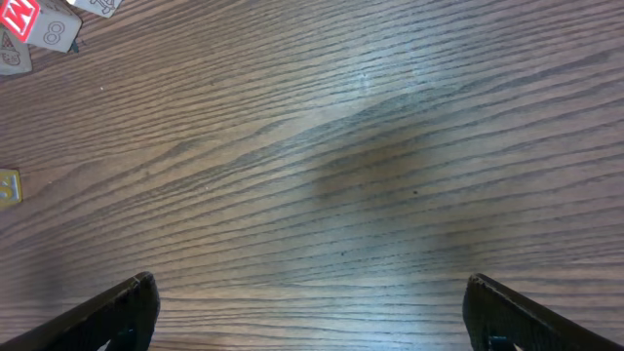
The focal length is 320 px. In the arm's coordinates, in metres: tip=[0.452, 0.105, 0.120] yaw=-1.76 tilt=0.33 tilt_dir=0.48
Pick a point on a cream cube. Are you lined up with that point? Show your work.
Cream cube: pixel (18, 49)
Where the gripper would land: (348, 195)
Offset right in the image ≈ -0.271 m
Offset up in the image ≈ 0.107 m
Image right, in the arm's axes = (cos(yaw), sin(yaw)) = (cos(-1.76), sin(-1.76)) = (-0.188, -0.982)
Image up, in the arm's axes = (-sin(yaw), cos(yaw)) = (0.982, -0.188)
Move = offset right * image right + offset up * image up = -0.271 * (-0.188, -0.982) + 0.107 * (0.982, -0.188) = (0.156, 0.246) m
Goal = tip + move = (0.452, 0.105) + (0.156, 0.246) = (0.608, 0.351) m
Length of the move = sqrt(0.156^2 + 0.246^2) = 0.291 m
Lined up (within 0.02 m)? 0.291 >= 0.02, so no
